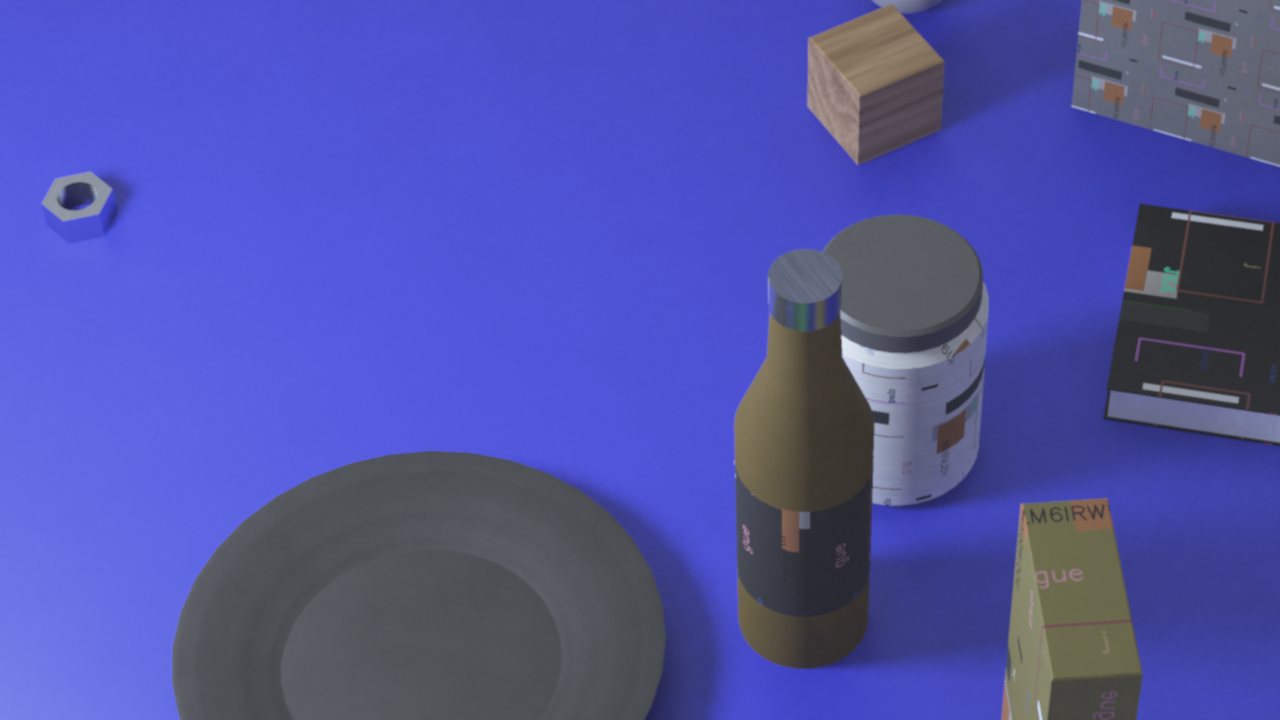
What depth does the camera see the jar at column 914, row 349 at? The jar at column 914, row 349 has a depth from the camera of 1.38 m.
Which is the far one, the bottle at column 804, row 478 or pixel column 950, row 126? In this photo, of the bottle at column 804, row 478 and pixel column 950, row 126, the more distant one is pixel column 950, row 126.
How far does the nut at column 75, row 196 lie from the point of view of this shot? The photo places the nut at column 75, row 196 at a depth of 1.61 m.
